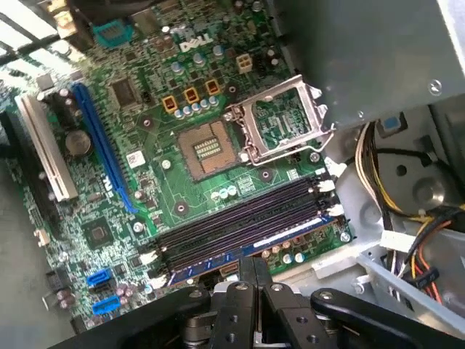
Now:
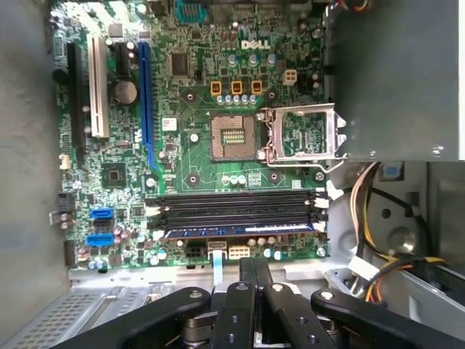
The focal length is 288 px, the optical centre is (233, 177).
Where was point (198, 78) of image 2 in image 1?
[148, 100]
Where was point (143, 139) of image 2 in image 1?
[113, 185]
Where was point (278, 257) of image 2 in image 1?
[301, 259]
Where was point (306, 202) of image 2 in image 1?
[310, 190]
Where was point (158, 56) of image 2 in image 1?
[98, 92]
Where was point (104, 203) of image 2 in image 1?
[99, 265]
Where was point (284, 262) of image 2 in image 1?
[309, 261]
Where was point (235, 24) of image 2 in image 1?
[165, 28]
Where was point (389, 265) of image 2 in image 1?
[425, 229]
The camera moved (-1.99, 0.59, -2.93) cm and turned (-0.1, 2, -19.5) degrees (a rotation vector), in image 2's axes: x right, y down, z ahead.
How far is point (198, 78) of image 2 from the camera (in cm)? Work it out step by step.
In image 1: (148, 100)
Lens distortion: small
With the camera's turn undone = (148, 100) rotated by (0.1, -2, 19.5) degrees = (168, 73)
Disparity in x = 168 - 198 = -30 px
Pixels from centre = 168 - 233 = -65 px
Depth = (focal length · move right - pixels from centre · move ahead) / disparity = (288 · (-1.99) - (-65) · (-2.93)) / (-30) = (-573.12 - 190.45) / (-30) = -763.57 / (-30) = 25.5 cm
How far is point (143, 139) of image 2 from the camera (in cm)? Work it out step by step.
In image 1: (113, 185)
Lens distortion: small
With the camera's turn undone = (113, 185) rotated by (0.1, -2, 19.5) degrees = (106, 142)
Disparity in x = 106 - 143 = -37 px
Pixels from centre = 106 - 233 = -127 px
Depth = (focal length · move right - pixels from centre · move ahead) / disparity = (288 · (-1.99) - (-127) · (-2.93)) / (-37) = (-573.12 - 372.11) / (-37) = -945.23 / (-37) = 25.5 cm
